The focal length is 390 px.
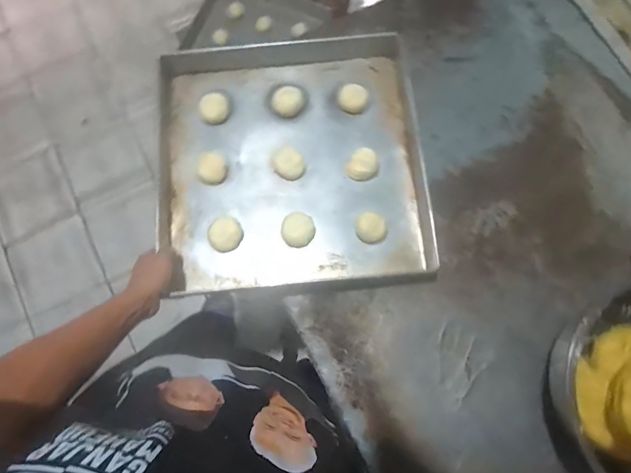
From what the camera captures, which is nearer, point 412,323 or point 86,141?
point 412,323

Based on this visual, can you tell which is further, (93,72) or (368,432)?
(93,72)

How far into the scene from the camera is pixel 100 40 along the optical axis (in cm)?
168.5

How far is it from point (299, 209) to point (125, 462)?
1.804 feet

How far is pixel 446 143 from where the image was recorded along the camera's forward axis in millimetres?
737

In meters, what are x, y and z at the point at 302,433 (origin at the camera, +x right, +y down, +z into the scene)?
(-0.011, 0.172, 0.339)

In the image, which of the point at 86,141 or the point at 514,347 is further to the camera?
the point at 86,141

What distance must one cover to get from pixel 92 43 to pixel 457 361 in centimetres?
188.9

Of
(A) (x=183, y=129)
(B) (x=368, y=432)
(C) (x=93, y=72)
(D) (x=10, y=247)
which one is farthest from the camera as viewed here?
(C) (x=93, y=72)

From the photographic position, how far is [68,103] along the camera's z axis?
5.326 ft

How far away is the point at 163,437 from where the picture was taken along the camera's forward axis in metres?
0.248

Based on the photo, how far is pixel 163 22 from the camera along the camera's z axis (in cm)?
171.1

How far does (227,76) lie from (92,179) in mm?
1041

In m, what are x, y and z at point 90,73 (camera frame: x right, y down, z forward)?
(-0.959, -0.693, 1.656)

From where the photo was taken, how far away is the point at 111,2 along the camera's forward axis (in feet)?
5.565

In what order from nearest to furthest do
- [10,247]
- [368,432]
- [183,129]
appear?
[368,432] → [183,129] → [10,247]

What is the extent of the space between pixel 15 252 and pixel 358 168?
1449 millimetres

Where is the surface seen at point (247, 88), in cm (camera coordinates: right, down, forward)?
(-13.4, -29.2, 76.7)

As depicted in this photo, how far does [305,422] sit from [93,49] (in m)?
1.899

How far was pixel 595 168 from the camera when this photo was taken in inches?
29.29

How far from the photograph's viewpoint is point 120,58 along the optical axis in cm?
167.4

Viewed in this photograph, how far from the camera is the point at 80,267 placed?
145.2cm

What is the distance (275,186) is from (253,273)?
170 mm
